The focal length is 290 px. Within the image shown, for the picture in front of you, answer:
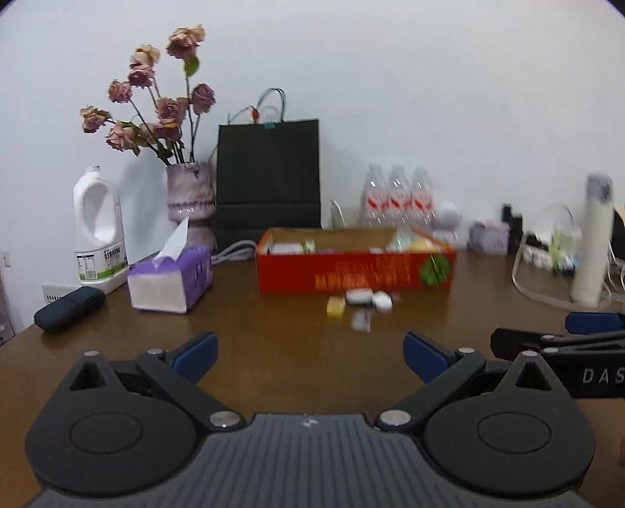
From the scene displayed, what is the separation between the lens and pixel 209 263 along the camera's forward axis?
0.489 metres

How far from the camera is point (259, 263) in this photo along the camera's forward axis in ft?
1.412

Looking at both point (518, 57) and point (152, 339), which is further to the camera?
point (518, 57)

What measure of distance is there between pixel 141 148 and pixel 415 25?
35.84 inches

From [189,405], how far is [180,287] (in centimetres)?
34.7

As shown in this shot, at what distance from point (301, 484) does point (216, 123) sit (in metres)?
0.844

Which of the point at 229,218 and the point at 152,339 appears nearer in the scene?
the point at 152,339

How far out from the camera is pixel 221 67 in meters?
0.672

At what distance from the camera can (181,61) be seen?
664mm

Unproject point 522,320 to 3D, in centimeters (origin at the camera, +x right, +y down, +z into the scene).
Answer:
(30.5, 8.4, 33.5)

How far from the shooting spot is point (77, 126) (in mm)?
715

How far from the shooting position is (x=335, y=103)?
0.696m

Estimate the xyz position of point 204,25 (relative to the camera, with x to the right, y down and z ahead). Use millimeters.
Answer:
(-327, -724, 629)

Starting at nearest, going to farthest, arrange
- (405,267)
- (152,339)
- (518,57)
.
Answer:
1. (152,339)
2. (405,267)
3. (518,57)

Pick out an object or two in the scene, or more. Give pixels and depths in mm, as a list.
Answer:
- purple tissue pack (172, 281): 372 mm
- brown wooden table (274, 352): 303 mm
- long red cardboard box (356, 270): 440 mm
- yellow block (335, 306): 408 mm
- black paper bag (270, 176): 652 mm

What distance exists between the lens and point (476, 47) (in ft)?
1.999

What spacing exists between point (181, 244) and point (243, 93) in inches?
20.50

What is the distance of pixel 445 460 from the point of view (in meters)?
0.042
